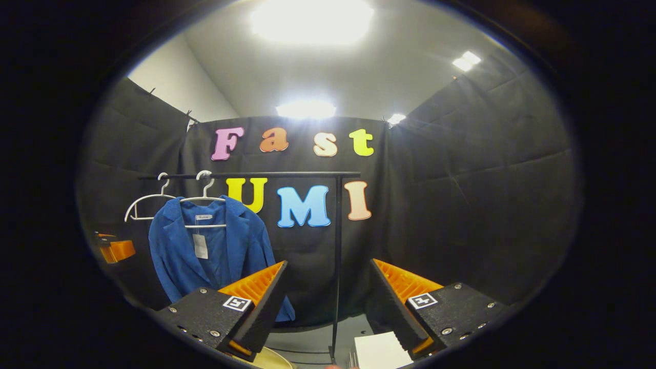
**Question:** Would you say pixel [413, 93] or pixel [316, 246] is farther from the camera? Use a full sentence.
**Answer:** Of the pair pixel [413, 93] and pixel [316, 246], the one farther out is pixel [413, 93].

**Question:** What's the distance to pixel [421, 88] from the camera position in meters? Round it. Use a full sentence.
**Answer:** By my estimate, pixel [421, 88] is 2.1 m from the camera.

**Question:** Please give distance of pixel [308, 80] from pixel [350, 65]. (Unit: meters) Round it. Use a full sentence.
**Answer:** The Euclidean distance from pixel [308, 80] to pixel [350, 65] measures 0.8 m.

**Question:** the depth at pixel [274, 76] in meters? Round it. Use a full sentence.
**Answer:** Pixel [274, 76] lies at roughly 2.0 m from the camera.

